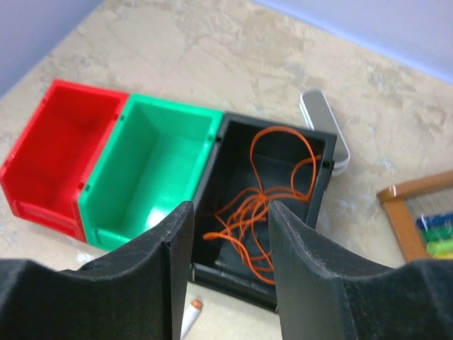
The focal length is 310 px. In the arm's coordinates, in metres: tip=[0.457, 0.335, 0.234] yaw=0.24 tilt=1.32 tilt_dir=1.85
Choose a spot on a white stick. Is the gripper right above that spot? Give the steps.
White stick: at (193, 309)
Spot straight below the gripper: (265, 266)
Error right in the picture ≈ -0.080 m
Error up in the picture ≈ -0.044 m
Picture right, in the arm's axes = (cos(yaw), sin(yaw)) = (cos(0.24), sin(0.24)) = (0.971, 0.238)
Picture up, in the arm's axes = (-sin(yaw), cos(yaw)) = (-0.238, 0.971)
Move = error right · picture right + error up · picture up = -0.080 · (0.971, 0.238) + (-0.044) · (-0.238, 0.971) = (-0.067, -0.062) m
Target = tip + move = (0.457, 0.335) + (-0.067, -0.062) = (0.390, 0.273) m
Distance to move = √((-0.067)² + (-0.062)²) = 0.091 m
Lined up (within 0.02 m)? 0.091 ≥ 0.02, so no
